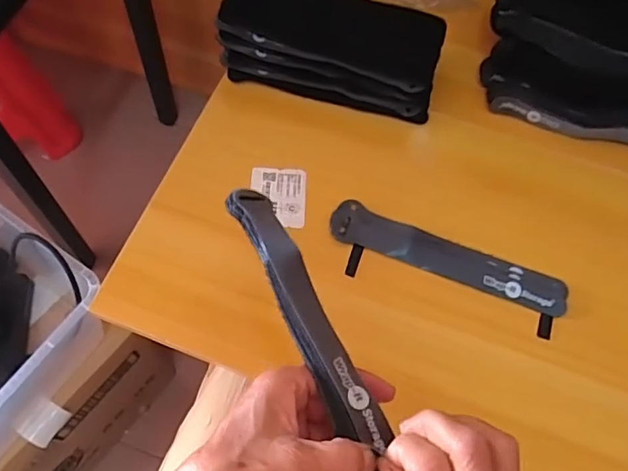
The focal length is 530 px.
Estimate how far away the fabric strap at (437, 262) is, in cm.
44.5
